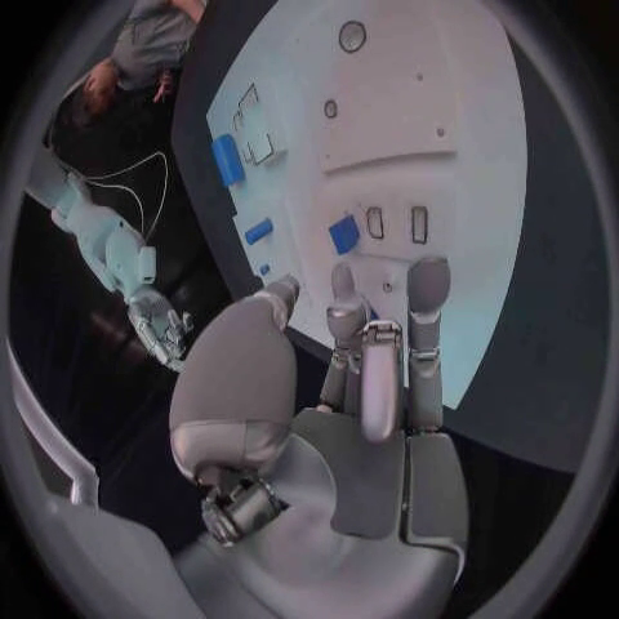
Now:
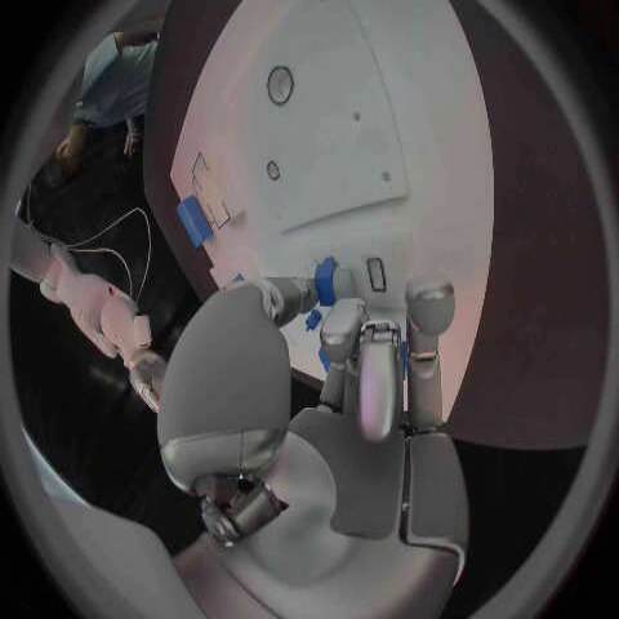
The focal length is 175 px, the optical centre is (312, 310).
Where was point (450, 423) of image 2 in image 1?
[458, 416]
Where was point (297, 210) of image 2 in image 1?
[348, 150]
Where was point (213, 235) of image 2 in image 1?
[244, 176]
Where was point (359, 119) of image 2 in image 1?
[421, 79]
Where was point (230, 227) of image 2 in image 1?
[267, 166]
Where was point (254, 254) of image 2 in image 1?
[288, 197]
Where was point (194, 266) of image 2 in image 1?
[213, 215]
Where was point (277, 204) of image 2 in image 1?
[328, 142]
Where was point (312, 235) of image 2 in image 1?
[358, 178]
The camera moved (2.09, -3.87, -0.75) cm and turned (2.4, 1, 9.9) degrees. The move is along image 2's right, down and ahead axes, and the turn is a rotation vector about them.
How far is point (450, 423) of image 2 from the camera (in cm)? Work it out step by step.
In image 1: (458, 416)
Lens distortion: too large to triangulate
Depth by eye ≈ 17.6 cm
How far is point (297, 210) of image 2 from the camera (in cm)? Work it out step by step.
In image 1: (348, 150)
Lens distortion: too large to triangulate
Depth by eye ≈ 13.0 cm
